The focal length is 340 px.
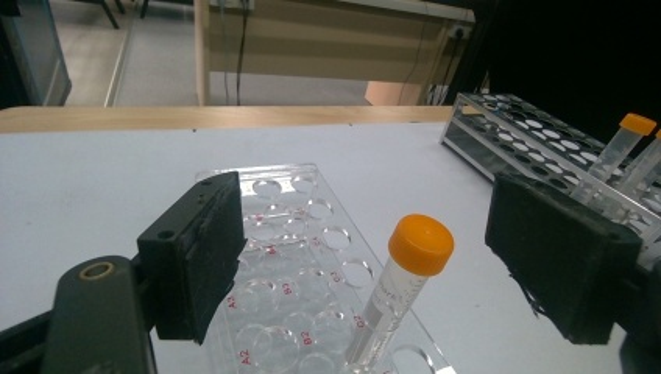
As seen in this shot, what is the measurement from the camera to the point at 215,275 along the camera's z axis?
7.7 cm

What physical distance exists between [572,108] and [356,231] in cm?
127.3

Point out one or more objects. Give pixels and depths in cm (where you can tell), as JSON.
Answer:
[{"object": "clear well plate", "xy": [292, 234]}, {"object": "orange cap", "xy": [421, 243], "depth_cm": 11.4}]

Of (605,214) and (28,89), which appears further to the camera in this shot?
(28,89)

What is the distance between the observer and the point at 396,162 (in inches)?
15.86

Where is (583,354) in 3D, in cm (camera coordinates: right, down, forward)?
(17.7, 11.7, 23.4)

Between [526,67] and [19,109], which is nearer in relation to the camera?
[19,109]

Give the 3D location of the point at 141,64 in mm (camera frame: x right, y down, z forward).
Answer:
(-1269, -822, 2258)

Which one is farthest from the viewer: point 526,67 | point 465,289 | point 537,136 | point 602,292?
point 526,67

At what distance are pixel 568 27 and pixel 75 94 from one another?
7.319ft

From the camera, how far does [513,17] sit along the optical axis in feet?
4.352

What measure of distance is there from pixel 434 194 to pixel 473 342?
16.9 centimetres

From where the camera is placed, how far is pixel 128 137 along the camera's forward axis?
340 millimetres

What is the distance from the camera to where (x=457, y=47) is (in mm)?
1710

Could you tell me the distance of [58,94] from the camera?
1.466 meters

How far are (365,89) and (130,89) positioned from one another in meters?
1.584

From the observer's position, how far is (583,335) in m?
0.071

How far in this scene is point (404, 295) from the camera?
12.6cm
